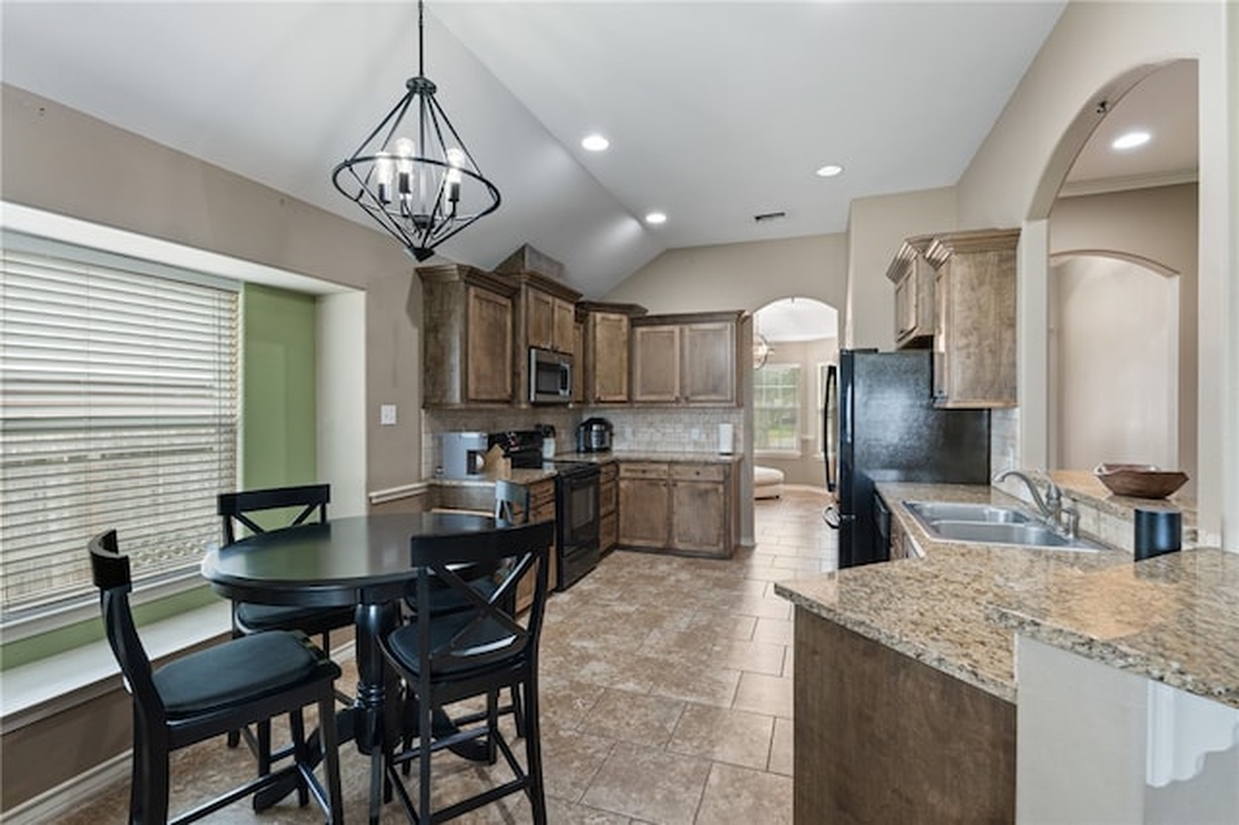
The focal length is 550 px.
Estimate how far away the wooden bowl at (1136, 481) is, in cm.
194.3
